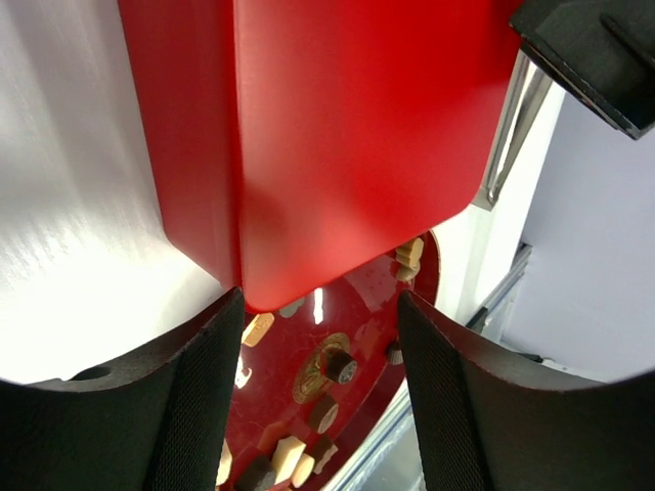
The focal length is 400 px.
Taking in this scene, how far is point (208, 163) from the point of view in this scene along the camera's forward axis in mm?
126

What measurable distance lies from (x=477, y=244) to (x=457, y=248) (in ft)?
0.22

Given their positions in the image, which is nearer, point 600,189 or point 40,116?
point 40,116

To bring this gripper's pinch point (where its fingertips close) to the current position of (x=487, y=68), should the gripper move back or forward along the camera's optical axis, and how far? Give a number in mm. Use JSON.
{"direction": "forward", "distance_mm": 48}

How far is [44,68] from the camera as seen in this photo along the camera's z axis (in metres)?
0.13

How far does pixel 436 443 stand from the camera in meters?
0.10

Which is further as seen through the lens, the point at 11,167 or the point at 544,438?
the point at 11,167

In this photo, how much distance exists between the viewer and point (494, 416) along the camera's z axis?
0.212 ft

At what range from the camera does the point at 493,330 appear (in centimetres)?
87.5

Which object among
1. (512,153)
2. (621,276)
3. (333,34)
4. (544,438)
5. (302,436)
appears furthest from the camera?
(621,276)

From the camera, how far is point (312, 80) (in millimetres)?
123

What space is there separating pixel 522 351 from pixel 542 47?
98.2cm

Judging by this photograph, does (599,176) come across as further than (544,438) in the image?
Yes

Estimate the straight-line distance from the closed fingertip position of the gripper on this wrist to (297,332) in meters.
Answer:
0.16

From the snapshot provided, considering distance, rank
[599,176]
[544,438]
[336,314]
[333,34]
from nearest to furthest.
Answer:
1. [544,438]
2. [333,34]
3. [336,314]
4. [599,176]

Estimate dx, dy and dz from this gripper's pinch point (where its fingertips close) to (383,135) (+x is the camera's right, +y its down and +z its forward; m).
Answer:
(0.025, -0.063, 0.011)

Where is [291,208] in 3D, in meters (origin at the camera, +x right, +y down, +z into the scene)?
(-0.013, -0.014, 0.141)

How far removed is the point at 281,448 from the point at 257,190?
285mm

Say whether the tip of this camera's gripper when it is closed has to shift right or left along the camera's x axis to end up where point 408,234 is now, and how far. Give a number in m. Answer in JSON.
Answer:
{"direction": "right", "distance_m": 0.046}

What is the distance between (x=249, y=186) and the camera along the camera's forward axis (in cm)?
12.4

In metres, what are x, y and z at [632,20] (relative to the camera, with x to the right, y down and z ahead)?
(0.124, -0.092, 0.162)

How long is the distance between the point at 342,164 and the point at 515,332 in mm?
983

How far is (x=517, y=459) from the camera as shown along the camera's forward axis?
0.06 meters

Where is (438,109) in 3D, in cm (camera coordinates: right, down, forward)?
(5.0, -6.3, 18.2)

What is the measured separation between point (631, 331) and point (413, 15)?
0.89 meters

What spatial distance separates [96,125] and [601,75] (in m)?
0.21

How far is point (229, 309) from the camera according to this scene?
12.5 cm
